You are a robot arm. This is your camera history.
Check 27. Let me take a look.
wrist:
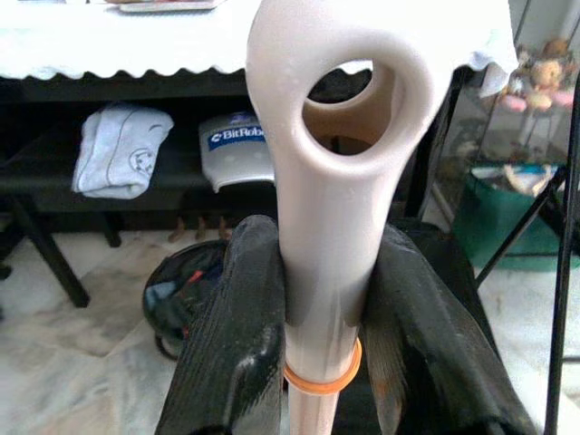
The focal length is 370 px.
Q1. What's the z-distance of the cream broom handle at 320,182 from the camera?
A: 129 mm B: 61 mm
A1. B

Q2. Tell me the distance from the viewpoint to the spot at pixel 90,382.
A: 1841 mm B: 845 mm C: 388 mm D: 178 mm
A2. B

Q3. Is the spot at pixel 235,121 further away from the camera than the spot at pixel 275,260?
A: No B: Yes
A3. B

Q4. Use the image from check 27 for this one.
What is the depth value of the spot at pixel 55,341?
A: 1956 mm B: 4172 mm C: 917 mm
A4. C

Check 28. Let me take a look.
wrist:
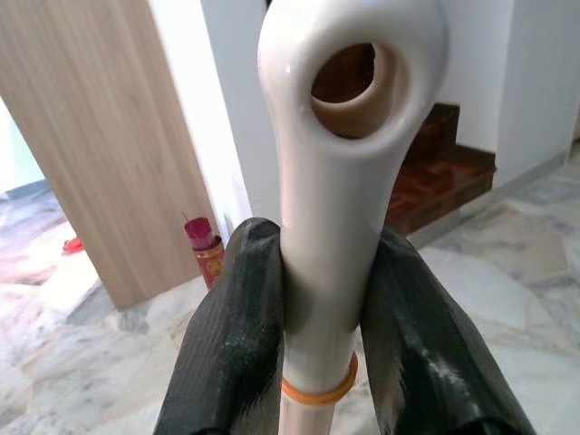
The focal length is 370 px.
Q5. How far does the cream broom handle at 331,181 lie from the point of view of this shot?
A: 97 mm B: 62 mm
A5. B

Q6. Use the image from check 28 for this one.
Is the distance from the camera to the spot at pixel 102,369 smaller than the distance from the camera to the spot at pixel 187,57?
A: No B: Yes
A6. A

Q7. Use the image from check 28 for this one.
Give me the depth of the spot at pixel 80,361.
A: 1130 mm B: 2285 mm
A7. A

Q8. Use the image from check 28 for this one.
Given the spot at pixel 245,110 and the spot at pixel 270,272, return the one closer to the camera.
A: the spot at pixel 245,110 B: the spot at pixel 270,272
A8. B

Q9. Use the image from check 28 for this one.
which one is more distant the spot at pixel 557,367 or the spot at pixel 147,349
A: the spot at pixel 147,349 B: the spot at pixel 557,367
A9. A

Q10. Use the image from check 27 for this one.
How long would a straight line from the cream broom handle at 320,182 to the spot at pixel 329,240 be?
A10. 12 mm

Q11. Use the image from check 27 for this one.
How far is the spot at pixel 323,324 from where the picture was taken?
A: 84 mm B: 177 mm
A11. A

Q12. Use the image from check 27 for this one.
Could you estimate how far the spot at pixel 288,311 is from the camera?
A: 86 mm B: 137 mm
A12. A

